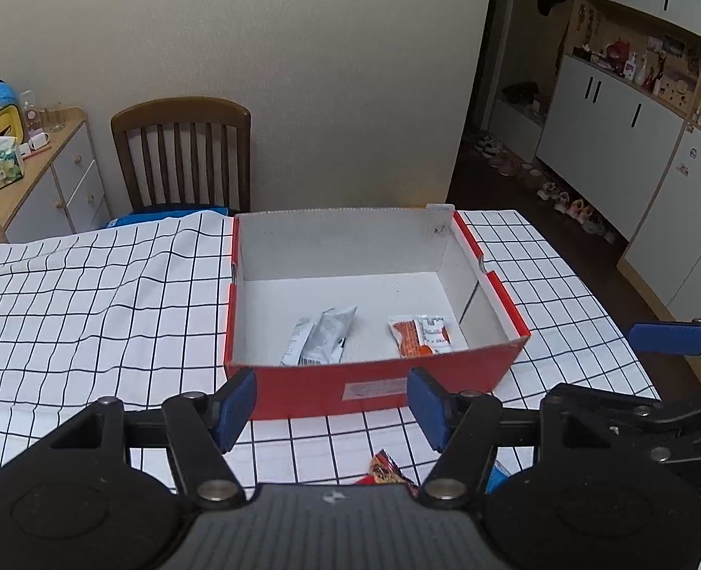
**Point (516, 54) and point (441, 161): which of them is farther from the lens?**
point (516, 54)

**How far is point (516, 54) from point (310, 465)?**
127 inches

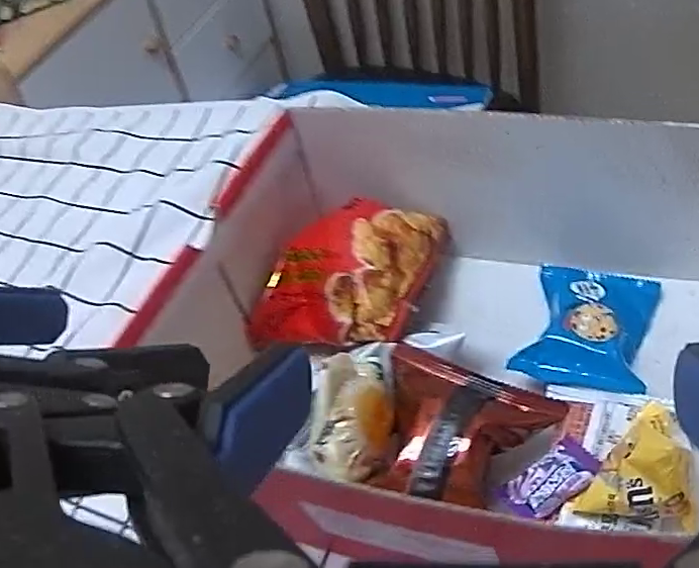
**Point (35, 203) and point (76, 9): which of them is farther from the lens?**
point (76, 9)

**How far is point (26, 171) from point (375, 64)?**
31 inches

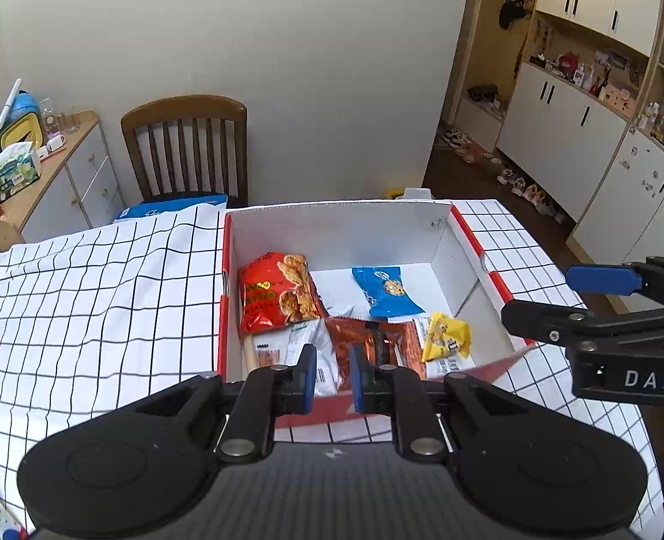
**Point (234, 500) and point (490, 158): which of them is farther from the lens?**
point (490, 158)

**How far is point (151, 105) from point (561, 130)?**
92 inches

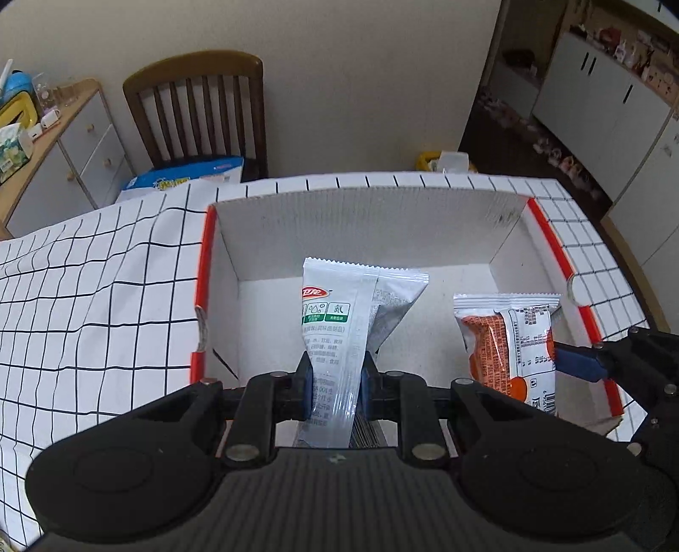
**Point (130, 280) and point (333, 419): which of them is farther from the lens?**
point (130, 280)

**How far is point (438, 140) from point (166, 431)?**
52 inches

